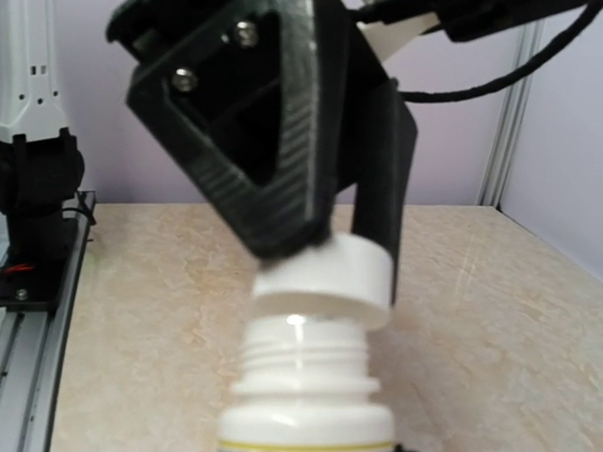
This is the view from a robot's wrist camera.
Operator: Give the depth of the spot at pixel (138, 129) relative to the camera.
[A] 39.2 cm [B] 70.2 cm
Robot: [B]
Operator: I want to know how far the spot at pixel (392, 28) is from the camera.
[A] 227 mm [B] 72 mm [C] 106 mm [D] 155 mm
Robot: [D]
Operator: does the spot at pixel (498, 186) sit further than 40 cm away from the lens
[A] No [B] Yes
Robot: [B]
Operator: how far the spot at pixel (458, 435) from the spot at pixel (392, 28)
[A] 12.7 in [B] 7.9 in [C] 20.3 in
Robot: [A]
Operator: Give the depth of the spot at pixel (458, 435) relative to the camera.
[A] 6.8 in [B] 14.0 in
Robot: [B]
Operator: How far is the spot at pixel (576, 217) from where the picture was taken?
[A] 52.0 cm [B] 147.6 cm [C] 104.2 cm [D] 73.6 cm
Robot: [D]
